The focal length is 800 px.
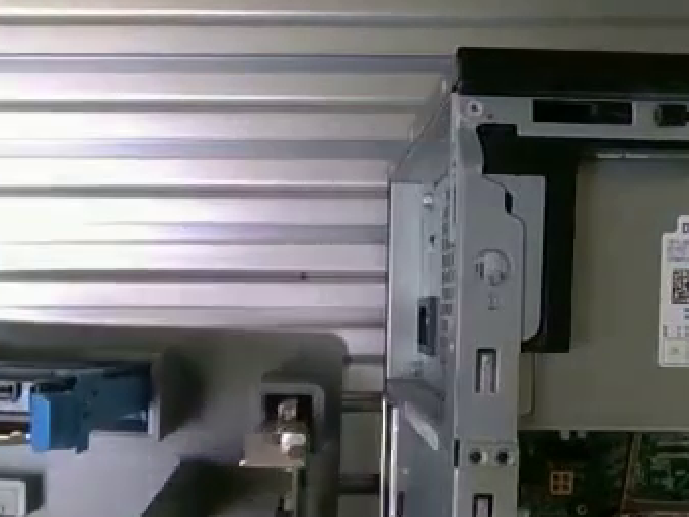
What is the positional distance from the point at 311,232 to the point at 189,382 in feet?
0.297

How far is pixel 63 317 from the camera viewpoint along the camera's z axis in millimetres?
372

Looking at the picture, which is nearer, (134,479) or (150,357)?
(150,357)

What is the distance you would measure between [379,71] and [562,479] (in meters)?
0.205

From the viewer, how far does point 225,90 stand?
38.2cm

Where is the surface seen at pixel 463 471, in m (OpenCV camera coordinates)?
(0.031, 0.056, 0.206)

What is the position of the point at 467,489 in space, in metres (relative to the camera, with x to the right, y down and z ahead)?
(0.032, 0.060, 0.206)

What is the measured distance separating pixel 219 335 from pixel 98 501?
0.096 m

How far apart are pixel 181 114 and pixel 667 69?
0.228 metres

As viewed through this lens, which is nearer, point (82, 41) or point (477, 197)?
point (477, 197)

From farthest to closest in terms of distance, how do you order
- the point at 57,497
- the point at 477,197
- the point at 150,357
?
1. the point at 57,497
2. the point at 150,357
3. the point at 477,197

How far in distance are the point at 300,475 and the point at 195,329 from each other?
0.105 meters

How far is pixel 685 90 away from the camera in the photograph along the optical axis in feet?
0.723

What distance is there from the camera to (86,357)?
0.370 meters

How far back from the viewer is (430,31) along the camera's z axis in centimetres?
38.8

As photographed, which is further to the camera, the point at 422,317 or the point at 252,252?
the point at 252,252

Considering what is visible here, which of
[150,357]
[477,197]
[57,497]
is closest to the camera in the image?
[477,197]

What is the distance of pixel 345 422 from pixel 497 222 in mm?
189

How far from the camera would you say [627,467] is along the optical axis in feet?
1.177

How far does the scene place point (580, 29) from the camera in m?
0.391

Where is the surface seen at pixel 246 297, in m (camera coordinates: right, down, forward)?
(-0.047, 0.019, 0.377)

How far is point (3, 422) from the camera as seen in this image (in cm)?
21.7

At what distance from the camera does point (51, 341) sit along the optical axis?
1.216 ft
